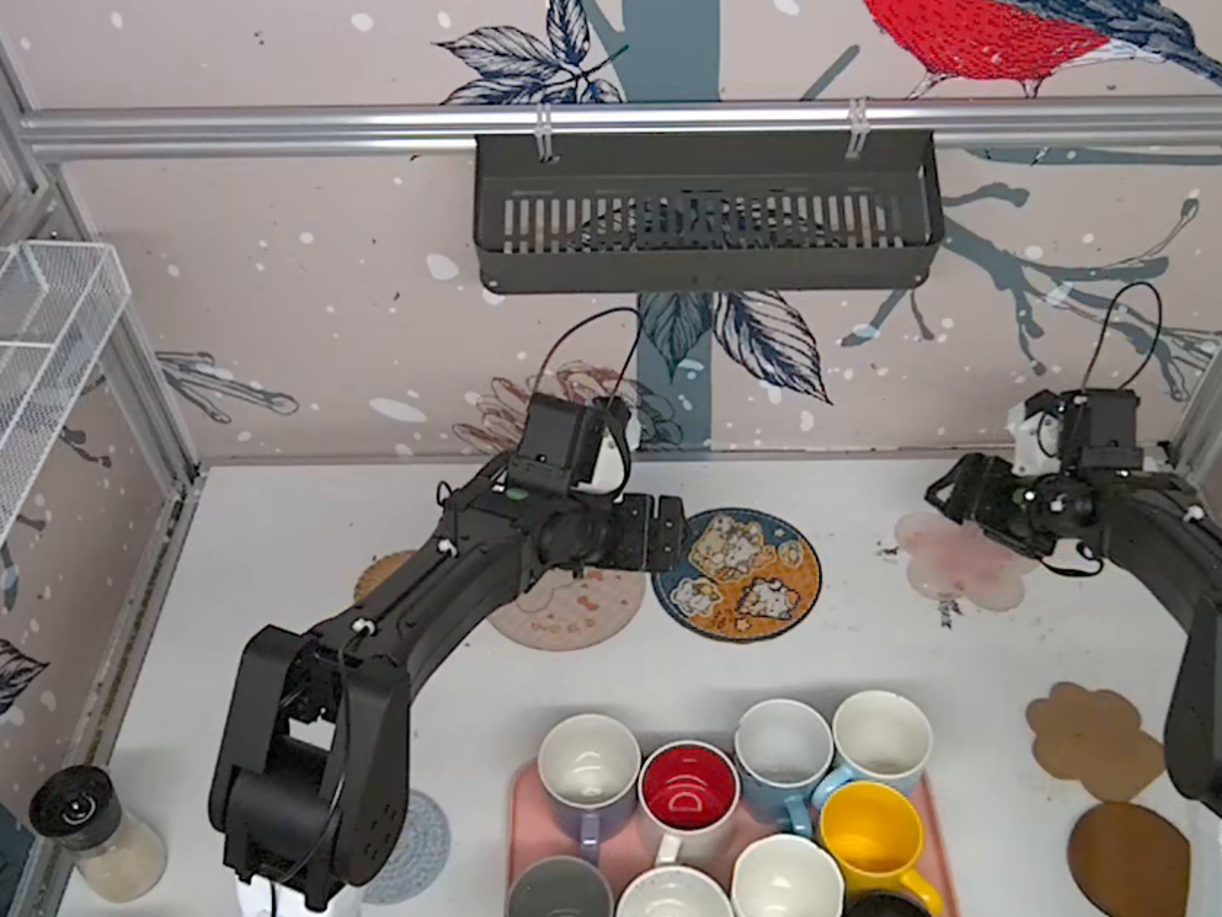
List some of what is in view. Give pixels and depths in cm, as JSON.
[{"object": "white blue mug", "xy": [882, 737], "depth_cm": 92.6}, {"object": "black lid spice jar", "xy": [77, 805], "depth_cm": 83.5}, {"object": "white mug", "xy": [790, 888], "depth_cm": 80.9}, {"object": "lavender mug", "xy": [589, 766], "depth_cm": 94.7}, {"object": "red interior white mug", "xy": [688, 794], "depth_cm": 93.8}, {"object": "yellow mug", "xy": [872, 833], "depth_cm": 90.3}]
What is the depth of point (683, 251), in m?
1.070
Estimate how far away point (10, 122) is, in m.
0.924
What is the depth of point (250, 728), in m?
0.572
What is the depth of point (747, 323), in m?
1.156
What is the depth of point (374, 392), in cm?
121.3
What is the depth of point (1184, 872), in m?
0.660
